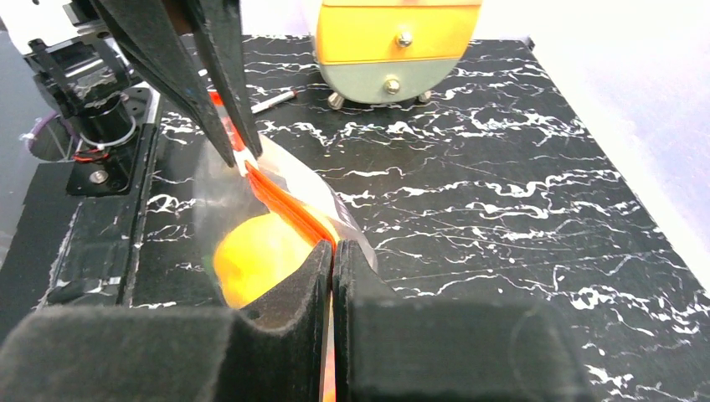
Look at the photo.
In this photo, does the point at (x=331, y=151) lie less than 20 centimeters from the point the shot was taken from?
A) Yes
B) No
B
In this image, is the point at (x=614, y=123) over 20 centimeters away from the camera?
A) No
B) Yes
B
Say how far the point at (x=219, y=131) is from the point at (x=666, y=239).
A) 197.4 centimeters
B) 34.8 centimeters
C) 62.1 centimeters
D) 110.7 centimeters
C
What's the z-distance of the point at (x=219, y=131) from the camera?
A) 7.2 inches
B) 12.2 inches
A
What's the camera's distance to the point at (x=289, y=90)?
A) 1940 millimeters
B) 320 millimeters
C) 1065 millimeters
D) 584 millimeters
D
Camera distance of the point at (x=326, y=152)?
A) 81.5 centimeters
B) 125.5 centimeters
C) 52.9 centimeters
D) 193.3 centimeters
C
